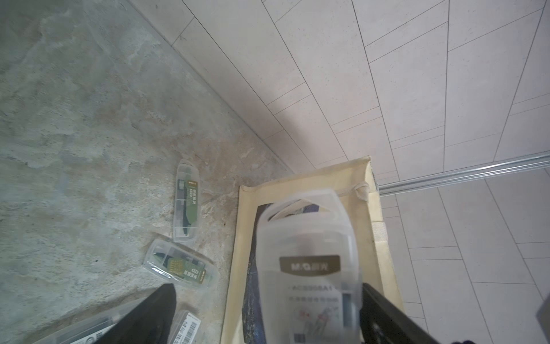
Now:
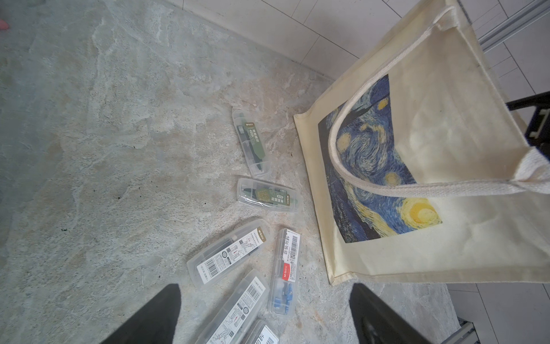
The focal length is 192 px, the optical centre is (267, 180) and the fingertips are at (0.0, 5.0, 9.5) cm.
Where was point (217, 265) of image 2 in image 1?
out of view
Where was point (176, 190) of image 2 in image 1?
[62, 235]
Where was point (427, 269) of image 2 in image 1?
out of view
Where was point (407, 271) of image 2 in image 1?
out of view
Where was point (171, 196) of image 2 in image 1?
[49, 242]
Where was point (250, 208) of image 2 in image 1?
[154, 277]
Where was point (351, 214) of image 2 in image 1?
[257, 315]
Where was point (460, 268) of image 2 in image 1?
out of view
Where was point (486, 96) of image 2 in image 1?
[373, 269]
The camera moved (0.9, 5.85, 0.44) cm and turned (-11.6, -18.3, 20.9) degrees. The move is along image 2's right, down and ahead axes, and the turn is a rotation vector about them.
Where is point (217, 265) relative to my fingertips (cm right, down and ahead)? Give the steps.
Same point in image 1: out of view, so can't triangulate
Depth by eye ≈ 26.4 cm
Right of the camera ≈ -6.9 cm
Down from the camera ≈ 10.9 cm
From the fingertips = (right, down, depth) - fingertips = (-6.9, 10.9, 26.4) - (0.0, 5.0, 9.5) = (-6.9, 5.9, 16.9) cm
Between the fingers? no
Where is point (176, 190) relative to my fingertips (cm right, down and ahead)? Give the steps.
Same point in image 1: (62, 235)
Lens distortion: small
Without the rotation = (62, 235) rotated by (11.6, 18.3, -20.9) degrees = (185, 230)
Shift in y = 230 - 190 = 40 px
Pixels from centre = 230 - 180 = 50 px
Depth = (focal length · move down - pixels from centre · move ahead) / shift = (192 · 5.85 - 50 · 0.44) / 40 = (1123.2 - 22) / 40 = 1101.2 / 40 = 27.5 cm
Right of the camera ≈ -12.9 cm
Down from the camera ≈ 1.3 cm
From the fingertips = (right, down, depth) - fingertips = (-12.9, 1.3, 27.5) - (0.0, 5.0, 9.5) = (-12.9, -3.7, 18.0) cm
Between the fingers? no
